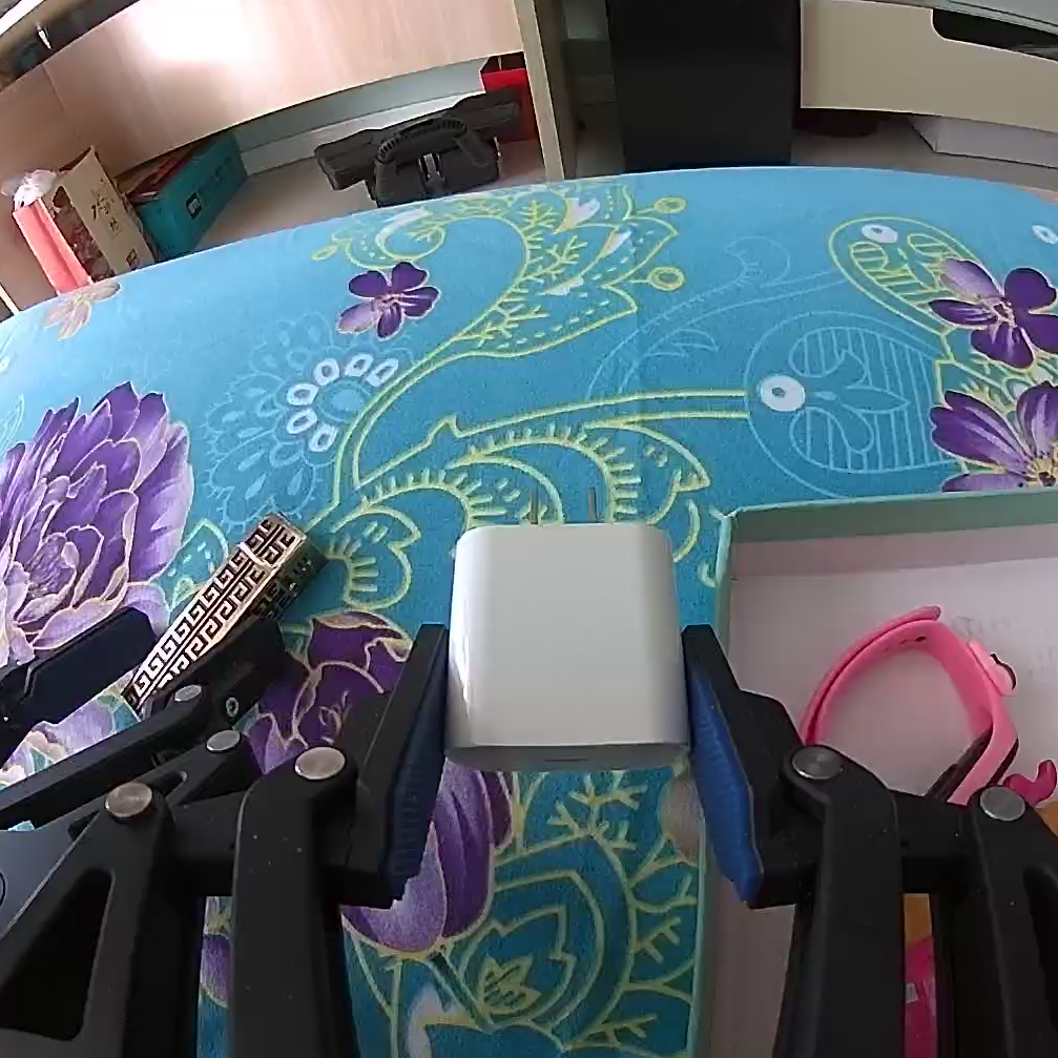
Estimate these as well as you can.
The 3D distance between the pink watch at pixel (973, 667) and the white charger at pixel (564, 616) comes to 4 in.
